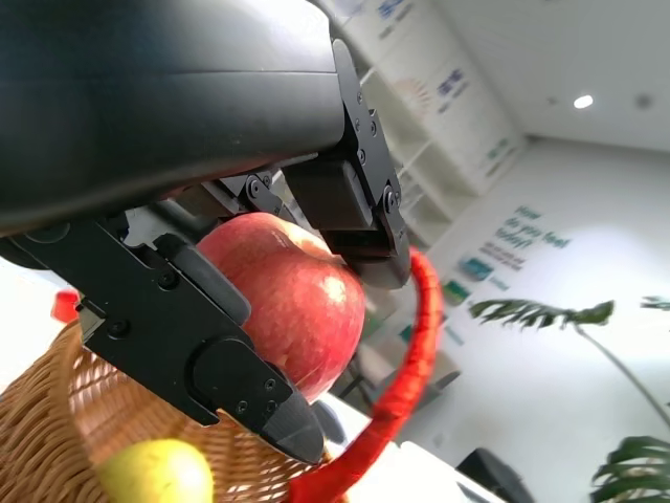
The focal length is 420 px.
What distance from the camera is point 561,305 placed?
9.070 ft

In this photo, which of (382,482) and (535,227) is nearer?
(382,482)

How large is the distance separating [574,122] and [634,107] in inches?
22.98

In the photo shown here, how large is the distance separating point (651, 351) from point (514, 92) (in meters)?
2.314

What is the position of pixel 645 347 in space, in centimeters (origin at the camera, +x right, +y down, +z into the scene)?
(169.7, 53.4, 228.8)

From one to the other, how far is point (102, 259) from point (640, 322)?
2.929m

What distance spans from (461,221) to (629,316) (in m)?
1.781

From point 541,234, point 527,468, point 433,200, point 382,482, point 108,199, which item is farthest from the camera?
point 433,200

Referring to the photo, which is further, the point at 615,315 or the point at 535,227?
the point at 535,227

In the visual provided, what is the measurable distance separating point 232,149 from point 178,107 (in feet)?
0.037

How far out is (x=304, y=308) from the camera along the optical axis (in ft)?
0.415

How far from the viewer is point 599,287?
8.704 ft

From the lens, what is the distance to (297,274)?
0.433 feet

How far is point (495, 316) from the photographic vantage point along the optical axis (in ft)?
6.644

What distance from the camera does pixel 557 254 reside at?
301.1 cm

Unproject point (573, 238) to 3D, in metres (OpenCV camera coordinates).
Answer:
(1.686, -0.096, 2.991)

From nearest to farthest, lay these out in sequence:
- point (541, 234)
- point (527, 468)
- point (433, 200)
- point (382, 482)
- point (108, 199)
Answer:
point (108, 199) → point (382, 482) → point (527, 468) → point (541, 234) → point (433, 200)

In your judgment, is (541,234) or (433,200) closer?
(541,234)

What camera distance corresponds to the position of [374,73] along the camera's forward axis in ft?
11.463

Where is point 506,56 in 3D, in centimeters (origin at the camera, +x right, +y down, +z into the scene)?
(130.2, -153.9, 324.0)

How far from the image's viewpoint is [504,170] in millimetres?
3980

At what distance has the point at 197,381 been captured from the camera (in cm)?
9.2

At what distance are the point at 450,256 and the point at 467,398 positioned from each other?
4.526 feet
